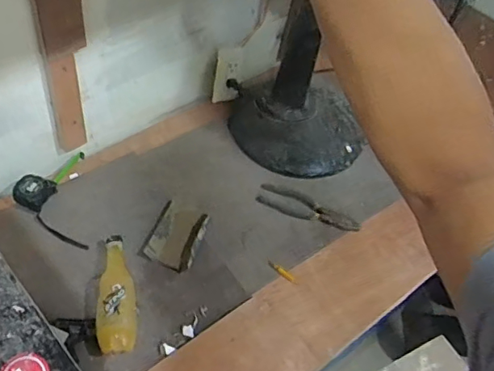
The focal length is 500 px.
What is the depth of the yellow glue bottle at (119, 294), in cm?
85.9
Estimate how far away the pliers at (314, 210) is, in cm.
101.4
